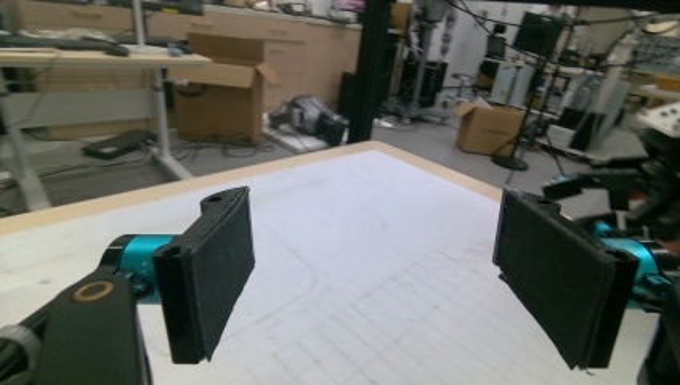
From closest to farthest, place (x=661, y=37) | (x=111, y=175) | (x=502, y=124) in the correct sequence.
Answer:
(x=111, y=175) < (x=502, y=124) < (x=661, y=37)

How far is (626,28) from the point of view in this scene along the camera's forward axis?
3.22 metres

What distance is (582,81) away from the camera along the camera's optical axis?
3.05m

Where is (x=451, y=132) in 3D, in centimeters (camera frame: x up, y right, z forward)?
(58.4, 107.6, 337.1)

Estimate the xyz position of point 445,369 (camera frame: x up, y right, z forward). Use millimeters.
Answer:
(-129, 76, 252)

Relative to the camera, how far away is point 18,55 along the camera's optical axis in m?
1.12

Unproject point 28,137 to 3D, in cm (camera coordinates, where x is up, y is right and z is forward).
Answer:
(32.0, -179.9, 199.0)

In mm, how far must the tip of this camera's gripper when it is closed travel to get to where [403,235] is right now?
306

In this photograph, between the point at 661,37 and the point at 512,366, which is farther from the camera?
the point at 661,37

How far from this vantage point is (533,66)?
3.37 meters

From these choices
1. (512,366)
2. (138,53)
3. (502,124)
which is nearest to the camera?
(512,366)

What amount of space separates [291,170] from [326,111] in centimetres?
215.9

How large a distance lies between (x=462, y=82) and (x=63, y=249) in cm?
473.2

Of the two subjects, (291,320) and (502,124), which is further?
(502,124)

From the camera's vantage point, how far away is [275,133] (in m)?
2.58

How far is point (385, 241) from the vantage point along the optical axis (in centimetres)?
39.4

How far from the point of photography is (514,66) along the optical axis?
140.73 inches

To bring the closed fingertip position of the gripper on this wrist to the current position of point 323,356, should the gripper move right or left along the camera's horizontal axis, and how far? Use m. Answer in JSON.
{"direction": "left", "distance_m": 0.022}

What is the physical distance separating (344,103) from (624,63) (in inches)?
99.57

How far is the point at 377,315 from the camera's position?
29.2 cm

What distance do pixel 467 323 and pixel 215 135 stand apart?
7.542 ft

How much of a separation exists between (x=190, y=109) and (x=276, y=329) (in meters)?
2.27

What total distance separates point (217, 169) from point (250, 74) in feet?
2.05

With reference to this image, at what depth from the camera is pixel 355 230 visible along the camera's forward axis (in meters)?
0.41

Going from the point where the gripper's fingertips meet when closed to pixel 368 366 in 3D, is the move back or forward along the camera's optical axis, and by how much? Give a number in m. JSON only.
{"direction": "forward", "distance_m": 0.133}

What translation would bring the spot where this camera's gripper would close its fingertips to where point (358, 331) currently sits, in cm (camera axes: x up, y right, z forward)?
(-10.2, 0.5, 16.1)

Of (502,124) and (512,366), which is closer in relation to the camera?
(512,366)
